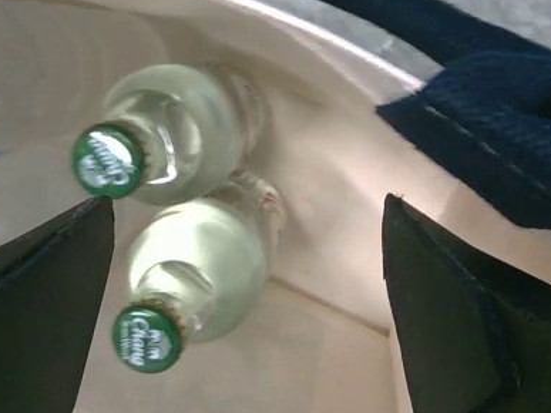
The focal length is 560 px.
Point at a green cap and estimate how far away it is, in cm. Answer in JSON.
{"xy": [147, 338], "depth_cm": 20.1}
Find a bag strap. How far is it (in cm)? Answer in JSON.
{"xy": [514, 117], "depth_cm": 8.9}
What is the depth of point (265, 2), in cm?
34.1
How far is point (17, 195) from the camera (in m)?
0.223
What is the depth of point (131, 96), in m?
0.231
